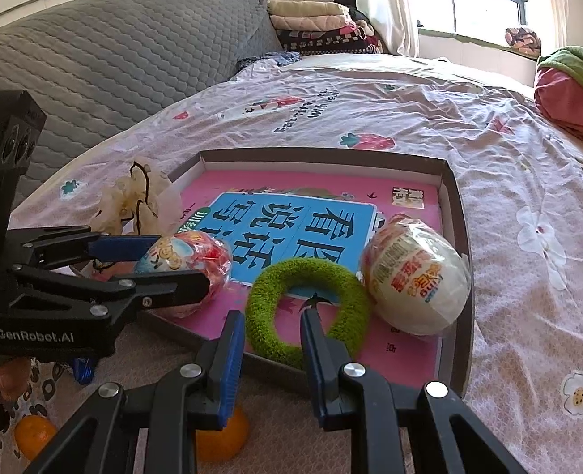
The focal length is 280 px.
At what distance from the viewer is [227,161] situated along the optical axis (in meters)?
0.337

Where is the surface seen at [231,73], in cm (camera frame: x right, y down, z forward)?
(-27.2, -78.6, 112.8)

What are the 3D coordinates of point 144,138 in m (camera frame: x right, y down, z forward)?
(-0.324, -0.226, 0.524)

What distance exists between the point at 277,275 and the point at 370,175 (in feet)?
0.545

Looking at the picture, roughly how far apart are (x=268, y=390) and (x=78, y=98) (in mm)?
885

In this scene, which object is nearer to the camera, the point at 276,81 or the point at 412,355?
the point at 412,355

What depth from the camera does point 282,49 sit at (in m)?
1.550

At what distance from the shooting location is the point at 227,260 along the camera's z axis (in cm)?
17.4

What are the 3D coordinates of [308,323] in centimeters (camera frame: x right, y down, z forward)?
(0.7, 3.6, 11.0)

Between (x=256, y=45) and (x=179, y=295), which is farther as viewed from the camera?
(x=256, y=45)

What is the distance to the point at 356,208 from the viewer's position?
9.46 inches

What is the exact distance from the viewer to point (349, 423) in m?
0.063

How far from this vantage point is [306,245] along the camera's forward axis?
0.213 meters

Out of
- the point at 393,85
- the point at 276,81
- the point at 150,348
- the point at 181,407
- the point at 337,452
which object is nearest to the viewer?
the point at 181,407

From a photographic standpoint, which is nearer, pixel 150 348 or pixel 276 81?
pixel 150 348

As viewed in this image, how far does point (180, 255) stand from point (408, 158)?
0.227 meters

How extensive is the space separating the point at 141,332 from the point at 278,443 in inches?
4.95

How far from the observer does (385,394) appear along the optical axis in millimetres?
65

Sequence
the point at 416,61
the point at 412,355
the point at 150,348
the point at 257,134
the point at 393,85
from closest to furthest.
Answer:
the point at 412,355 → the point at 150,348 → the point at 257,134 → the point at 393,85 → the point at 416,61

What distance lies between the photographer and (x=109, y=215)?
21.0 cm

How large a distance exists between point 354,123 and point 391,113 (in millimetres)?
95

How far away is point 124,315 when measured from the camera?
0.094 metres

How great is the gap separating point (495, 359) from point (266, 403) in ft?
0.442
